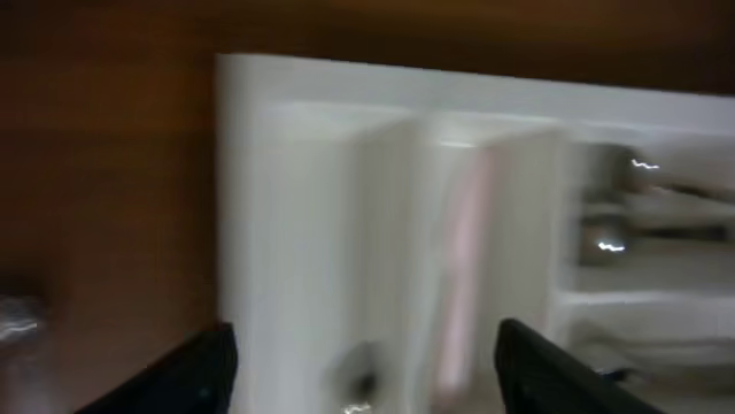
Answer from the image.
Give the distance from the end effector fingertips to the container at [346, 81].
roughly 12.9 centimeters

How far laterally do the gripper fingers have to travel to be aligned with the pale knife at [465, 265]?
right 6.5 centimeters

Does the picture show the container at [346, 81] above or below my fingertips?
above

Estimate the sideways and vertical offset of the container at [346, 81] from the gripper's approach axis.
left 1.0 centimeters, up 4.8 centimeters

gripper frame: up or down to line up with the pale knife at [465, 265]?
down

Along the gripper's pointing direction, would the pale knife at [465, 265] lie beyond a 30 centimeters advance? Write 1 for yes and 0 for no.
0

